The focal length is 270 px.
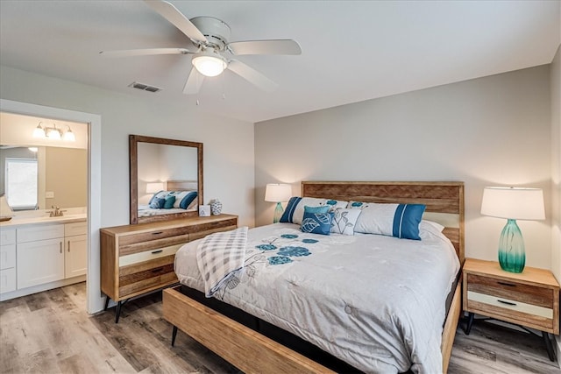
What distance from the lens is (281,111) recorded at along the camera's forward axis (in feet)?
13.3

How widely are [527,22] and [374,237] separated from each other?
193 centimetres

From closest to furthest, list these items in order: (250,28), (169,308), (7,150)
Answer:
(250,28), (169,308), (7,150)

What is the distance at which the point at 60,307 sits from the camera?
9.65ft

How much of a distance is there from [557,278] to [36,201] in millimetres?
5895

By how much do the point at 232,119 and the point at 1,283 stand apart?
3.49 metres

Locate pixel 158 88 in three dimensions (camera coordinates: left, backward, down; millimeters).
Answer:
(1370, -3012, -1100)

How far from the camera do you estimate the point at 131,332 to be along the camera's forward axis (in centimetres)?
246

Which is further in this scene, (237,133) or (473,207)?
(237,133)

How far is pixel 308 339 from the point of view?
1.44m

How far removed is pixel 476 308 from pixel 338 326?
5.63ft

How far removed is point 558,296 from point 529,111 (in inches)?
62.3

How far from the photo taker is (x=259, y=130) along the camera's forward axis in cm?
469

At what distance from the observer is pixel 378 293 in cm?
136

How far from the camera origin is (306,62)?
2.35 metres

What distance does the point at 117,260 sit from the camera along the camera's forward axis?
2623 mm

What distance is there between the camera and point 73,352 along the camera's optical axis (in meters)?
2.17

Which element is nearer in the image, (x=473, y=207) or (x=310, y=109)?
(x=473, y=207)

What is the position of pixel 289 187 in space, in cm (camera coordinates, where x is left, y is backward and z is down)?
(-14, -404, 1)

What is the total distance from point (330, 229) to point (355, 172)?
106 cm

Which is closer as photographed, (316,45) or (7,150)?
(316,45)

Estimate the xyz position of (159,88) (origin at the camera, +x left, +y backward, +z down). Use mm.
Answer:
(1340, -2988, -1101)

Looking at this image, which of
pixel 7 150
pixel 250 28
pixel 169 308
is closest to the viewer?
pixel 250 28
